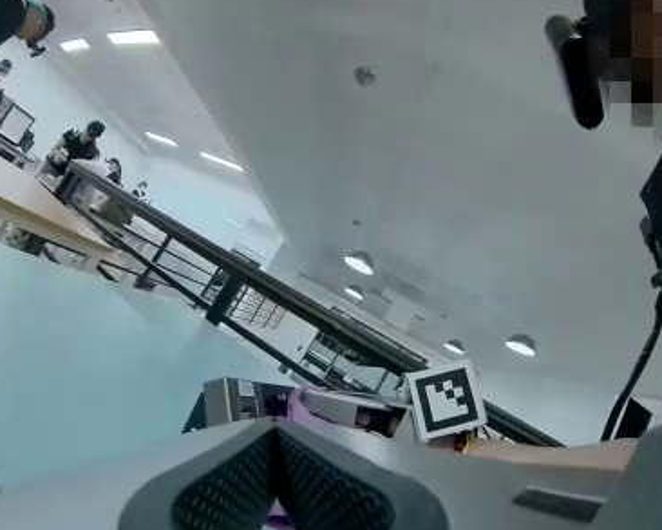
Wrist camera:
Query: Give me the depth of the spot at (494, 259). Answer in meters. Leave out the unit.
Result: 4.28
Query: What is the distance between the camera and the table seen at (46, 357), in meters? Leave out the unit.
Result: 0.19
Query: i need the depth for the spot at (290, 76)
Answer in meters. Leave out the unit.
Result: 2.77
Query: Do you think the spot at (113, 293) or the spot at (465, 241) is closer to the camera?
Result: spot at (113, 293)
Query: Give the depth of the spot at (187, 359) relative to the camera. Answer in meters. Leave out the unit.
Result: 0.48
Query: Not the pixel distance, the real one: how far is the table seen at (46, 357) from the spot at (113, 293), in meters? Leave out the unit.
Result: 0.37
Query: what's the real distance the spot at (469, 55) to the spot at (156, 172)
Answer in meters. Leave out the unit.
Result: 6.40
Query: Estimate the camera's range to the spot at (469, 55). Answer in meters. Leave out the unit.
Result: 2.15
